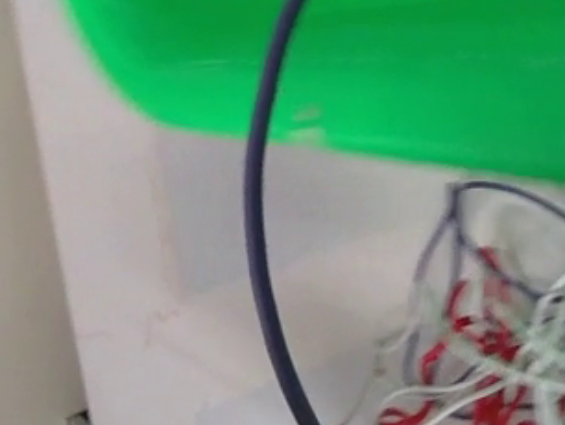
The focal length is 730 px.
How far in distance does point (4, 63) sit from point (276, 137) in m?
0.54

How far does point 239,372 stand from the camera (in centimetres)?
37.2

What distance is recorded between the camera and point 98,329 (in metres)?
0.55

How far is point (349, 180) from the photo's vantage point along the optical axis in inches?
10.37

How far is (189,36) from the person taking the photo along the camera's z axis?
16.1 cm

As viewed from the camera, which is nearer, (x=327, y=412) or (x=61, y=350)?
(x=327, y=412)

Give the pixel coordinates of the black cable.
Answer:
[255,169]

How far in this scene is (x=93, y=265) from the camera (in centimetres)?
52.0

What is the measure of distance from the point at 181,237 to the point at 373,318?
0.504 ft

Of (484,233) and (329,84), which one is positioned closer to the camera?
(329,84)

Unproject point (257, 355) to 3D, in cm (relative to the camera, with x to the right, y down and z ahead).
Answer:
(-1.2, 6.9, 35.1)

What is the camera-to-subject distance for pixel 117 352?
0.52m

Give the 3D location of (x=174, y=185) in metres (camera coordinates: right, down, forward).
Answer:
(-0.056, -0.014, 0.386)

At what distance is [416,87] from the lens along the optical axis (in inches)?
3.64

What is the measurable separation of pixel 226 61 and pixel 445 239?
120mm

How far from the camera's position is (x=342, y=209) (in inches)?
10.69

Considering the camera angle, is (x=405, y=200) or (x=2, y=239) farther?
(x=2, y=239)
